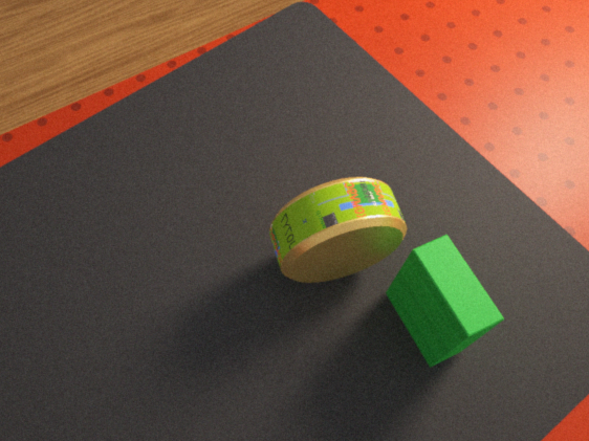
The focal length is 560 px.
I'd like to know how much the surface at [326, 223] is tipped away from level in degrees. 21°
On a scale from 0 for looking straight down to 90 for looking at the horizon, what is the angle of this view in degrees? 28°
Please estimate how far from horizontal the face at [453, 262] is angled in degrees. 0°
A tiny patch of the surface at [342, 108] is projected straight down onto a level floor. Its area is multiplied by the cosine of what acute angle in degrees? 0°
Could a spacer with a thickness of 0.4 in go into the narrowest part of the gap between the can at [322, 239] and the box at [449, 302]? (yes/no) Yes
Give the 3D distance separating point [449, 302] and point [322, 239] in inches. 3.1 in
